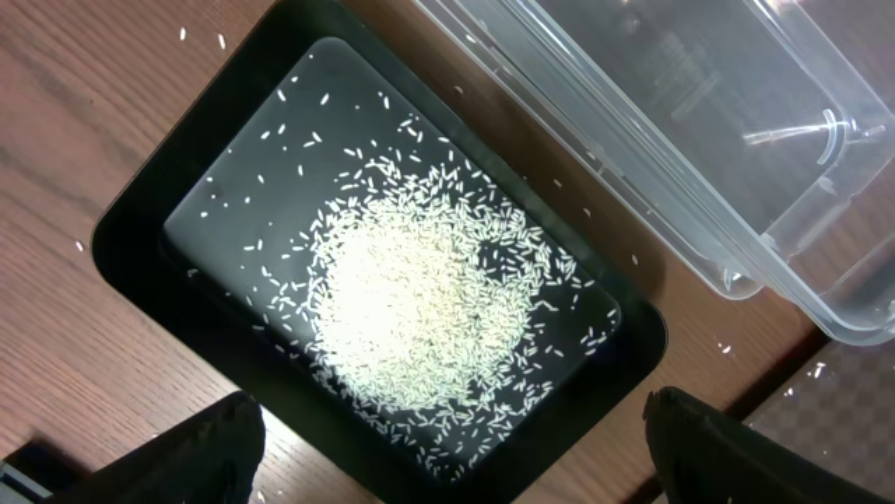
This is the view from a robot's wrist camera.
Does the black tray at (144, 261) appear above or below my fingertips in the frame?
above
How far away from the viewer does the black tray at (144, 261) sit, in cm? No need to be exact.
26cm
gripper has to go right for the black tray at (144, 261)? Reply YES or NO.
NO
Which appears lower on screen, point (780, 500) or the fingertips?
point (780, 500)
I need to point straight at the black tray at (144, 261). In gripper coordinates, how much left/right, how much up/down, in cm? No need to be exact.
left 18cm, down 5cm
